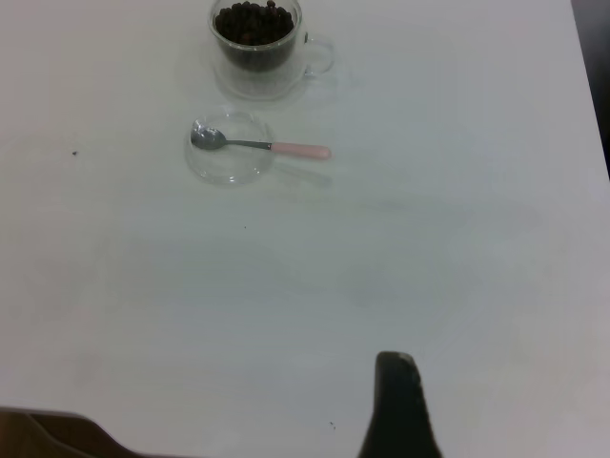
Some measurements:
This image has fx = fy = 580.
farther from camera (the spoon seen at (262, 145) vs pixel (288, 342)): the spoon seen at (262, 145)
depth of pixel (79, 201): 53.3 centimetres
